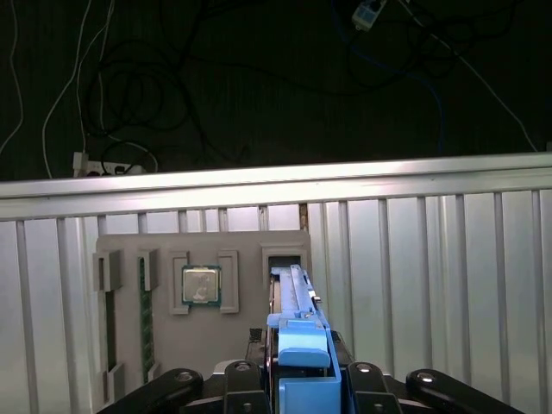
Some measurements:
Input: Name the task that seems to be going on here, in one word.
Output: Assembly
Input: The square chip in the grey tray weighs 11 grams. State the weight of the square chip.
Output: The square chip weighs 11 grams.
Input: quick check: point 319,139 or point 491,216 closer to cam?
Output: Point 491,216.
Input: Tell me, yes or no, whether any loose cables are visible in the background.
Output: Yes, several cables are visible.
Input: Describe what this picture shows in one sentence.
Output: A black gripper holds a blue part over a grey tray containing a square computer chip and a green circuit board stick, on a ribbed metal surface with cables in the dark area beyond.
